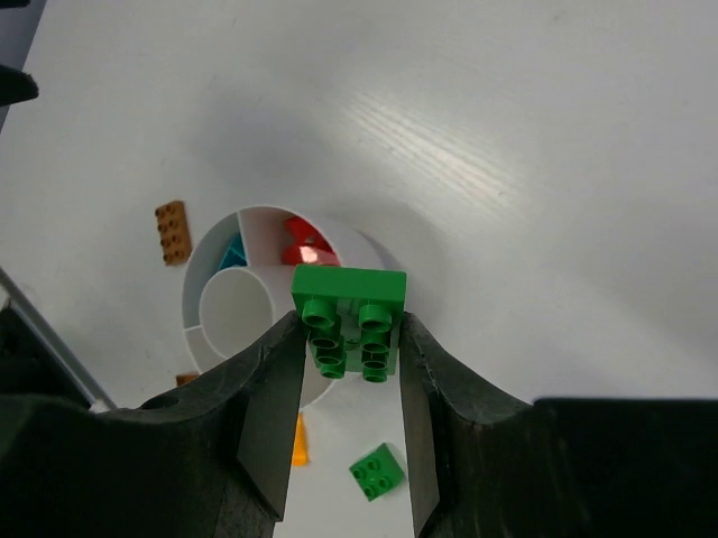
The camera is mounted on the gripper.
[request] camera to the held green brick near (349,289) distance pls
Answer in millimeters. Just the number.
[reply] 131
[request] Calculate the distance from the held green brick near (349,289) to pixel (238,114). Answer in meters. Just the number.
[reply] 0.358
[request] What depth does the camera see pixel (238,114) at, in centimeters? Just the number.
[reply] 43.0
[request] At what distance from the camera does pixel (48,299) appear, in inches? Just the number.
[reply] 22.0
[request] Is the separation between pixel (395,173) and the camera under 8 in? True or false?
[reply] false
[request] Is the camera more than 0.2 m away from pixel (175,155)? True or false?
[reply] true
